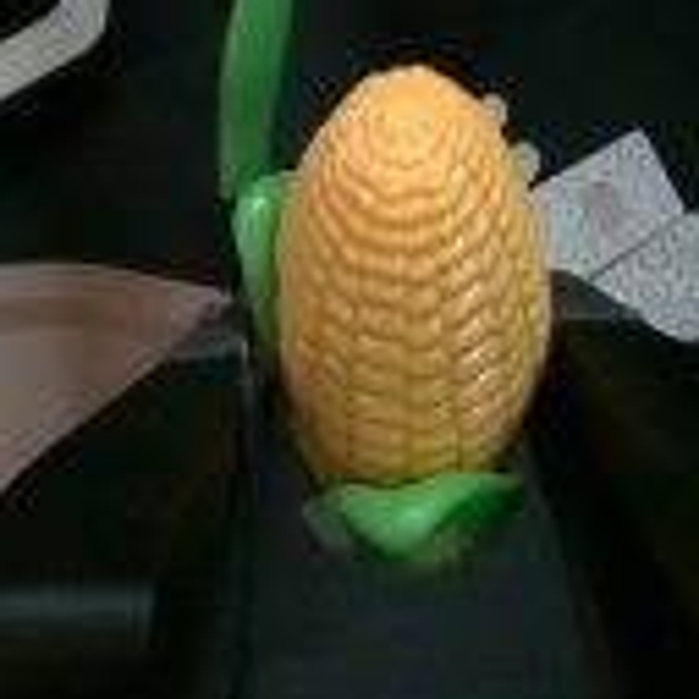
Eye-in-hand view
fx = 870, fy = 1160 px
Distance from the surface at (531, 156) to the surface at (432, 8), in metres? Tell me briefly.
Straight line: 0.081 m.
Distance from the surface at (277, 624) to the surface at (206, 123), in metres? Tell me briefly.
Straight line: 0.175 m.
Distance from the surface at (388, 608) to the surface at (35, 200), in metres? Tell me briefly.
Straight line: 0.203 m.
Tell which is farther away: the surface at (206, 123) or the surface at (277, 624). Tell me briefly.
The surface at (206, 123).
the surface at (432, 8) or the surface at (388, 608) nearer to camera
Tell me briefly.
the surface at (388, 608)
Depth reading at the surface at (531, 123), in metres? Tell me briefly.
0.417 m.
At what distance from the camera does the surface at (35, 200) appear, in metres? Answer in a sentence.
Its depth is about 0.384 m.
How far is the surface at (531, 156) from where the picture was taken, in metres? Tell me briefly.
Estimated at 0.409 m.
